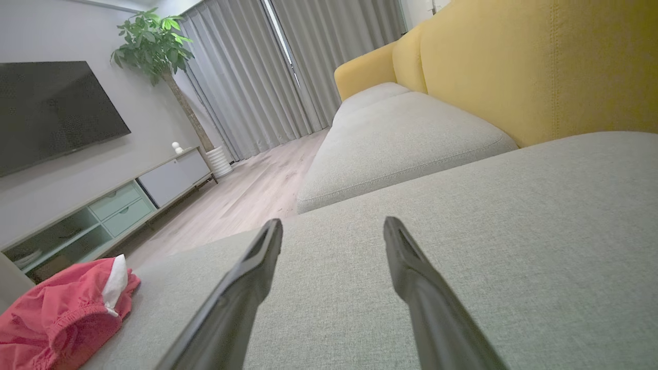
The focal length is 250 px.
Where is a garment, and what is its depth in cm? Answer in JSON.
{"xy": [60, 321], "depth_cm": 30.3}
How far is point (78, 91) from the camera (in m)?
2.052
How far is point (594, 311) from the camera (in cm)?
17.5
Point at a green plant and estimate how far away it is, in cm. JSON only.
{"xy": [151, 52], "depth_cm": 263.2}
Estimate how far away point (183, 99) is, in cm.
303.2
